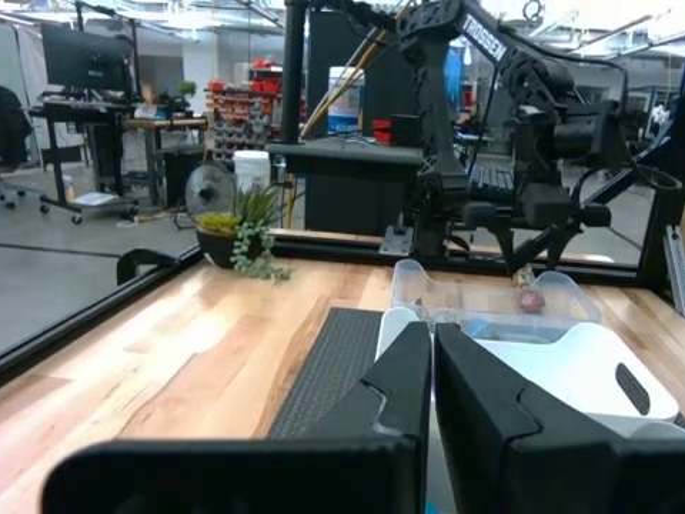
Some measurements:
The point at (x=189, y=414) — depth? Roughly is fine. 0.41 metres
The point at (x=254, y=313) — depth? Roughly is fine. 0.60 metres
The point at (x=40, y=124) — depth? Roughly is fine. 4.02 metres
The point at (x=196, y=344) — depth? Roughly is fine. 0.53 metres
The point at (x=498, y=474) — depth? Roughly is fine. 0.06 metres
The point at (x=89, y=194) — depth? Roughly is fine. 4.03 metres
